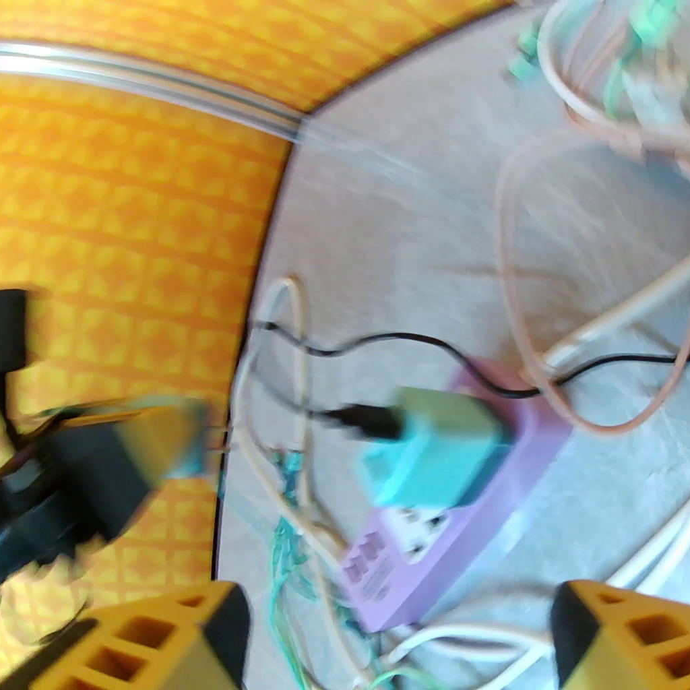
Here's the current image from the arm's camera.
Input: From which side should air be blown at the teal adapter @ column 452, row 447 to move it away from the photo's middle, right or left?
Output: left
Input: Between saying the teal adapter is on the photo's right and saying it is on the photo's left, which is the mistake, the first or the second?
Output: the second
